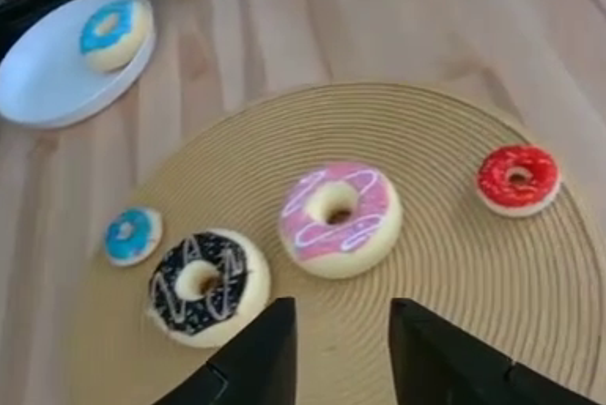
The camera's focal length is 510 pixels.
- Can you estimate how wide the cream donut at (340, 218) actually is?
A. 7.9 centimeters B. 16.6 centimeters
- A. 7.9 centimeters
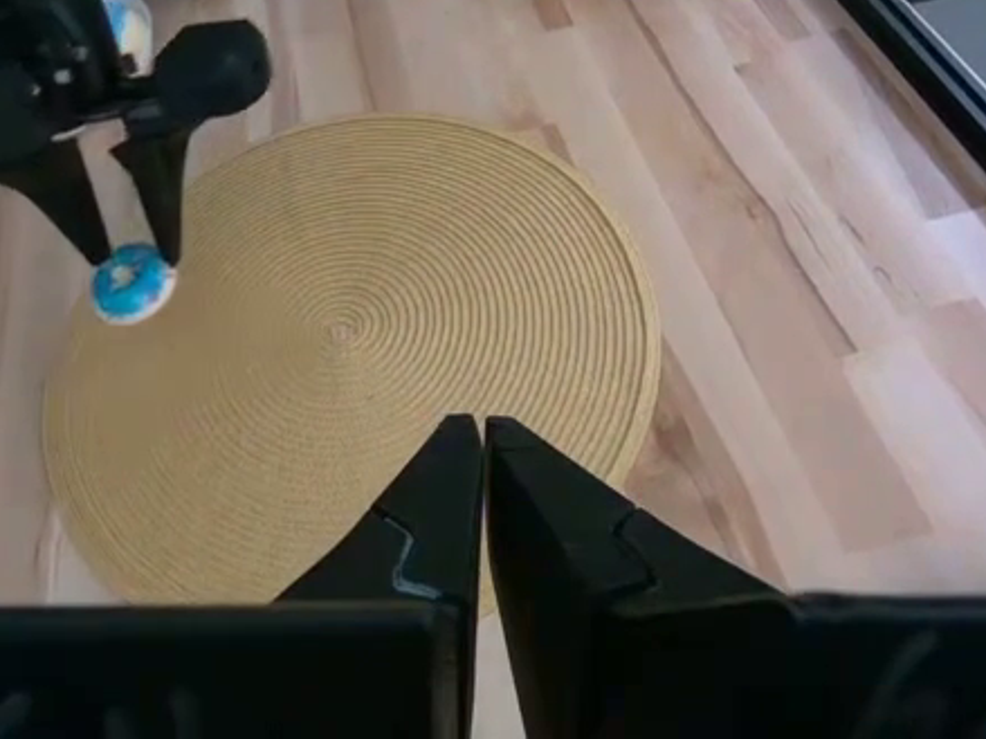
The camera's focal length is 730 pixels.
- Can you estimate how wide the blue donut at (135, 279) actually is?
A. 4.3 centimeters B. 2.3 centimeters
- A. 4.3 centimeters
